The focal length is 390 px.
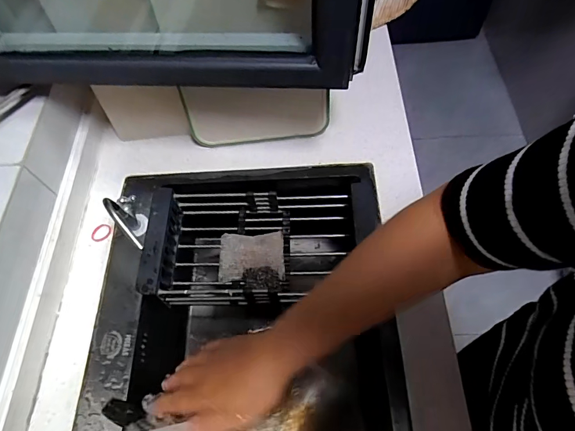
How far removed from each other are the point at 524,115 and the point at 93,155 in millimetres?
1610

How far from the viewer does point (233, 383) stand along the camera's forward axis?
34.3 cm

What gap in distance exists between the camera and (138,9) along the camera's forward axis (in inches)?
23.70

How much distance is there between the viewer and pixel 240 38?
0.522 metres

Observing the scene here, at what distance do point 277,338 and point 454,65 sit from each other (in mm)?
1523

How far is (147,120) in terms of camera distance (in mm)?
695

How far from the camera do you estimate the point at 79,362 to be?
55.5cm

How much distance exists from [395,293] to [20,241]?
55.5cm

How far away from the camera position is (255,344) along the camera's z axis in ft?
1.164

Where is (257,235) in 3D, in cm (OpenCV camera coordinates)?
(-5.6, 3.7, 72.2)

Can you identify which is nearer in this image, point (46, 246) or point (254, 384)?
point (254, 384)

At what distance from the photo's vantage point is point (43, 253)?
589 millimetres

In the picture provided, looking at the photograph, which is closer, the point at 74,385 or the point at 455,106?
the point at 74,385

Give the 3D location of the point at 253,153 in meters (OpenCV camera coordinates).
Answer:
(-0.061, -0.113, 0.711)

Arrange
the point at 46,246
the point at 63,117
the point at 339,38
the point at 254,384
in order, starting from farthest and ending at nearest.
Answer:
the point at 63,117 > the point at 46,246 > the point at 339,38 > the point at 254,384

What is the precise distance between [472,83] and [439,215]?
4.721ft

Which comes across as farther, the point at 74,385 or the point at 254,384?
the point at 74,385

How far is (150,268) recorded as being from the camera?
61.3 centimetres

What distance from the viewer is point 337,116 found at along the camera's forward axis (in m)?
0.740

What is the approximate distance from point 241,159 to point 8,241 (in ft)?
1.256

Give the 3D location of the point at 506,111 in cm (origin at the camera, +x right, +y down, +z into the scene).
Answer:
(87.7, -41.6, 159.1)

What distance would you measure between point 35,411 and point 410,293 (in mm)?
522

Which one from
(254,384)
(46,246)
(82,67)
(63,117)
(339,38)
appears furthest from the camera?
(63,117)
